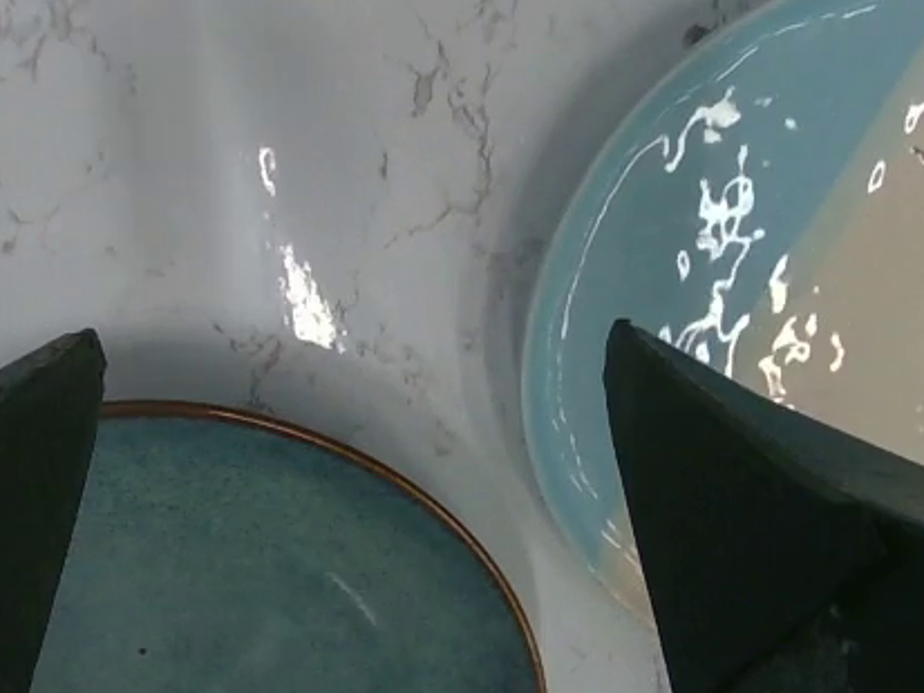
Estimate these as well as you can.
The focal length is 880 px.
(1) From the camera's view, to reach the dark plate at (280, 591), which way must the cream-blue plate at (819, 253) travel horizontally?
a. right
b. left
Solution: b
(2) Assuming the dark plate at (280, 591) stays put, should the cream-blue plate at (819, 253) be carried down or up in the picture to reach it?
a. down
b. up
Solution: a
